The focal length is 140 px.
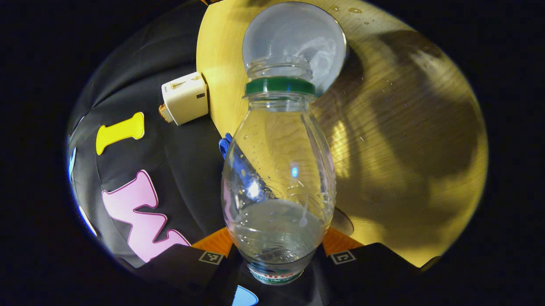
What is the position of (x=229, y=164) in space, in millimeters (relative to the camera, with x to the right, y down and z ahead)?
(-23, 7, 73)

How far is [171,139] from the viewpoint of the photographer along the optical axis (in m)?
0.42

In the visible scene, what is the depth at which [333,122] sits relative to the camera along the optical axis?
11.9 cm

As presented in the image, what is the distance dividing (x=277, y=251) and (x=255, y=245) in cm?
1.4

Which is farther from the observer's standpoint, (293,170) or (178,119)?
(178,119)

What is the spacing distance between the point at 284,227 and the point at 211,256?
0.173 feet

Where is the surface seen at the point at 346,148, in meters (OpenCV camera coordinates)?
(0.070, -0.005, 0.120)

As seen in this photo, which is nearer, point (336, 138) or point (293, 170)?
point (293, 170)

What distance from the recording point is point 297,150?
0.07 metres

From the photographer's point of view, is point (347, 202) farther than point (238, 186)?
Yes

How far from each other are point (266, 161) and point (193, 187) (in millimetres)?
417

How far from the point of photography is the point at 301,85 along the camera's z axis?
64 millimetres

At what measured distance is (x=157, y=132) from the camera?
0.39 metres

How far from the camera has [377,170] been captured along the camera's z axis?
0.322 ft

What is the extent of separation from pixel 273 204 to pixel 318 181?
2.7 cm

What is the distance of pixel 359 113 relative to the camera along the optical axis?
9.3 centimetres

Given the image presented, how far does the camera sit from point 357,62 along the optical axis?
0.223 feet
